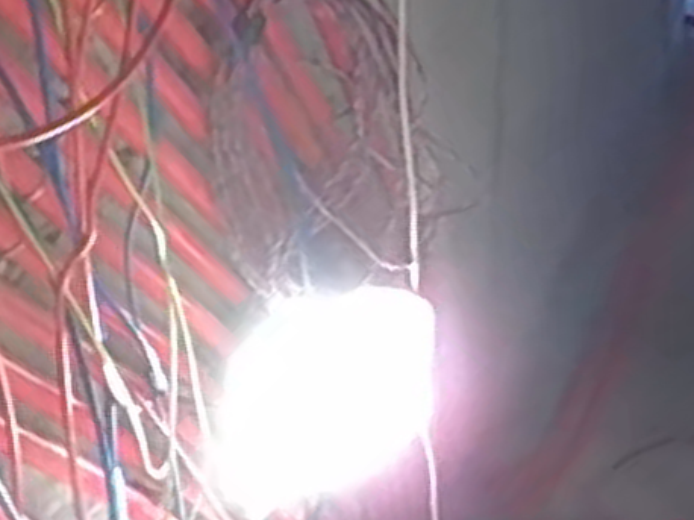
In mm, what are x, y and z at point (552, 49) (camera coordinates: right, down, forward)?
(351, -360, 2013)

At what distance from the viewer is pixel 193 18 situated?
0.761 meters

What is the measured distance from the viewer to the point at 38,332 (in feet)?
2.203

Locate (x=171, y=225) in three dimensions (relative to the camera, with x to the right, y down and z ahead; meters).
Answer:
(-0.123, -0.025, 0.839)

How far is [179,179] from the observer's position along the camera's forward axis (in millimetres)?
809

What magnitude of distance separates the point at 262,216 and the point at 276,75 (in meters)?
0.125

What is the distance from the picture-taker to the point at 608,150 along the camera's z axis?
2190 millimetres

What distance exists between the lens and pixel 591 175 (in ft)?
7.253

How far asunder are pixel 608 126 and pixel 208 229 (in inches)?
57.70

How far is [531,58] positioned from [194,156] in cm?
131.6

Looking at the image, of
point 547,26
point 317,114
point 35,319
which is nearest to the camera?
point 35,319

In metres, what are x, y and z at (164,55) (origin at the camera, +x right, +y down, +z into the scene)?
(-0.116, -0.130, 0.750)

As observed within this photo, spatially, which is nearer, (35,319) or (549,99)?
(35,319)

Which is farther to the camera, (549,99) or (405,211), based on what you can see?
(549,99)

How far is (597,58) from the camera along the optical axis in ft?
6.688

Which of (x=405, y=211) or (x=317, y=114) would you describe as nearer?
(x=405, y=211)

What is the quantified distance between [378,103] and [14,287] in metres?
0.288

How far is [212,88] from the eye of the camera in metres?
0.780

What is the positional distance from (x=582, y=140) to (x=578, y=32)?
0.793 ft

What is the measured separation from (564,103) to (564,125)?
4.6 cm

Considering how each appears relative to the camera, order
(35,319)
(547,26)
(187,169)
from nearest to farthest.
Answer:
(35,319)
(187,169)
(547,26)

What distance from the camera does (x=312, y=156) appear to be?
998 mm

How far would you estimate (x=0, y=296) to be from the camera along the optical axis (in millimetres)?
652
